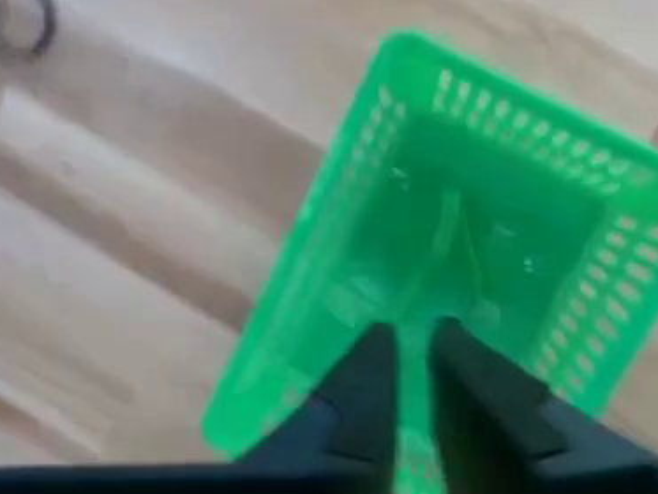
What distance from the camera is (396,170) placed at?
0.748 feet

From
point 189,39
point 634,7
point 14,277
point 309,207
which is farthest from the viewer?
point 14,277

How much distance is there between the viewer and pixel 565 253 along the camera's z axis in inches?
8.64

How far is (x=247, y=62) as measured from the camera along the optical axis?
0.24 m

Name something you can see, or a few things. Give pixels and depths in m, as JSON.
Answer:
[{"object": "green basket", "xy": [496, 228], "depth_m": 0.224}]

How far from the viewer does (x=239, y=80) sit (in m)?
0.24

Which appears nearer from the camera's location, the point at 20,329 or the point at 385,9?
the point at 385,9

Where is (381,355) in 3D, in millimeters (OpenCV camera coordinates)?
(8, 16, 85)

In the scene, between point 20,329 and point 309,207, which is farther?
point 20,329

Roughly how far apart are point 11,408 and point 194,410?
9.1cm

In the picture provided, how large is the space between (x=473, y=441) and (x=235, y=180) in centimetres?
18.8

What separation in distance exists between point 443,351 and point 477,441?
0.02 m

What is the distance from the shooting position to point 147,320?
0.853 ft

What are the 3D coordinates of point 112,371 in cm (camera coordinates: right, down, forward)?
(-9.8, 5.6, 26.6)

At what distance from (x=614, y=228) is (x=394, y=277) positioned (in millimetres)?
86

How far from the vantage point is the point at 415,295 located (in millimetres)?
234

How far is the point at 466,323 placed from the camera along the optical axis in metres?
0.23

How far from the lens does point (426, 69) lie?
181mm
